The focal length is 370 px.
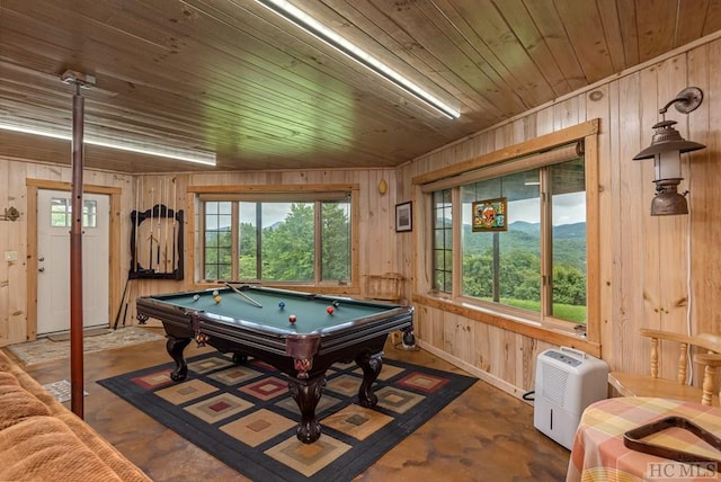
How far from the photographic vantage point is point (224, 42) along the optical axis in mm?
1953

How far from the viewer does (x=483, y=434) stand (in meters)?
2.53

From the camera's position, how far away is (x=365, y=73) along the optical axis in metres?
2.33

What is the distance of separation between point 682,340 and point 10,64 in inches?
164

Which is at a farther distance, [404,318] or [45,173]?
[45,173]

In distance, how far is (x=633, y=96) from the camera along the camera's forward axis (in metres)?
2.32

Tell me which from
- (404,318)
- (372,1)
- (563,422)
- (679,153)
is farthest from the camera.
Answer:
(404,318)

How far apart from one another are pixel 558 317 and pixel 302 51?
2.76 meters

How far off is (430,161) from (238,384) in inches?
124

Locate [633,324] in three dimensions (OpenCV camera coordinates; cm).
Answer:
(173, 53, 234)

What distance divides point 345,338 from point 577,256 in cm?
195

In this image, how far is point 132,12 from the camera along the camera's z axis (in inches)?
67.1

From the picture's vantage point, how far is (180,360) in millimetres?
3477

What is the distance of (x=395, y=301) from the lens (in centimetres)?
483

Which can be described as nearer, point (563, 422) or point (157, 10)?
point (157, 10)

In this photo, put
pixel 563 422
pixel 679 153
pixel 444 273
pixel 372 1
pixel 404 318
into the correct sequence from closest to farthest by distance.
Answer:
pixel 372 1
pixel 679 153
pixel 563 422
pixel 404 318
pixel 444 273

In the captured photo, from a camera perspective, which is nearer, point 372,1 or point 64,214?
point 372,1

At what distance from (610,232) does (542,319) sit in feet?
3.19

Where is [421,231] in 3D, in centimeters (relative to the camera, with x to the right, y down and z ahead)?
(76, -12, 459)

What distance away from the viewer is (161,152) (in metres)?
4.35

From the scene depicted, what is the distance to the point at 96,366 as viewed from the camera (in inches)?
151

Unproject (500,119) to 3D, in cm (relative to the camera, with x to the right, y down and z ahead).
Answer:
(124, -107, 325)

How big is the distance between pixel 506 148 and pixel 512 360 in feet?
6.14
